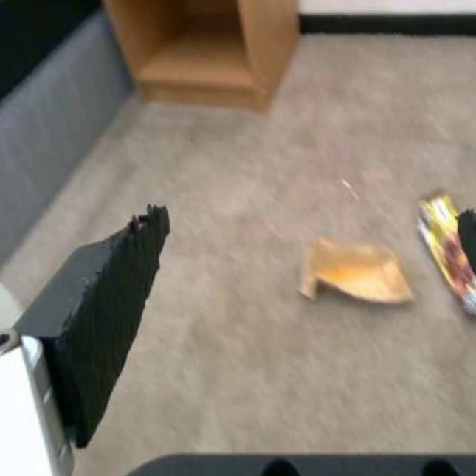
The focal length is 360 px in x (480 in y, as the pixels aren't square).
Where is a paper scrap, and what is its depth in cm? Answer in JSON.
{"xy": [357, 272], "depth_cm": 57.7}
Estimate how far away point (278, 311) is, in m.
0.623
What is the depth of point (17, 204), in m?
0.808
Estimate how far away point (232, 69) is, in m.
0.954
